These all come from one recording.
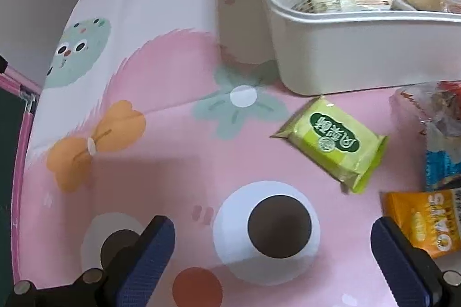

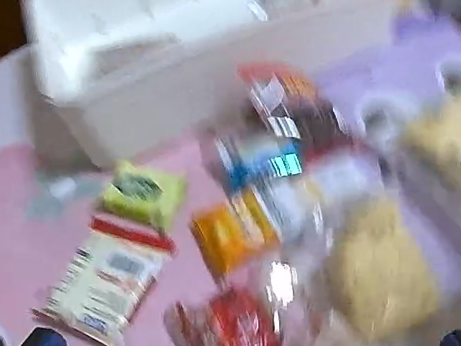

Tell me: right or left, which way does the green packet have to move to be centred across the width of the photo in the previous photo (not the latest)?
Left.

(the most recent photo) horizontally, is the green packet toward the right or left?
Left.

